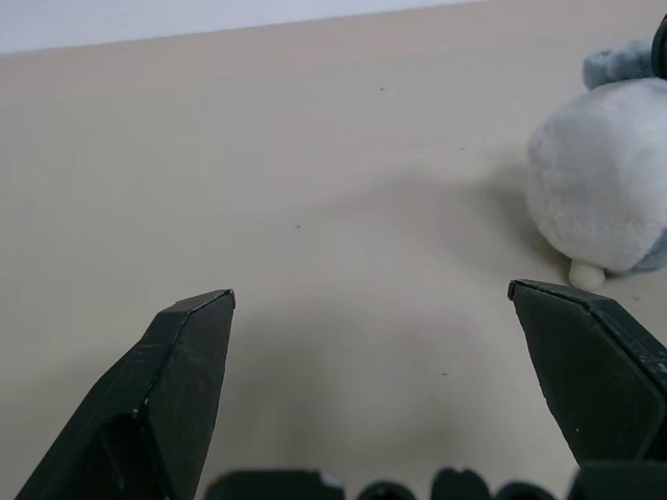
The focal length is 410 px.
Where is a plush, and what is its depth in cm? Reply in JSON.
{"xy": [606, 177], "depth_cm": 14.7}
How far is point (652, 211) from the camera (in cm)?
14.1
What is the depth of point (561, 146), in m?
0.16
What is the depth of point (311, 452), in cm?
11.2
